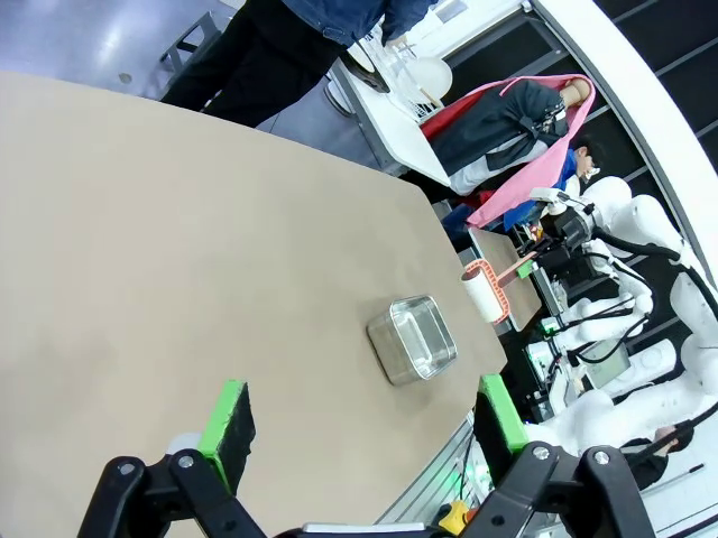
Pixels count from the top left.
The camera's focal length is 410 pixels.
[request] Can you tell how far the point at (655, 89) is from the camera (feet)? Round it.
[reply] 11
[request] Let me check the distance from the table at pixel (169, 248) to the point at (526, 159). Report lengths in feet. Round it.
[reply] 6
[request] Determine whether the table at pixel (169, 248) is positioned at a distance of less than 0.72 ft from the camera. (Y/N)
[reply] N
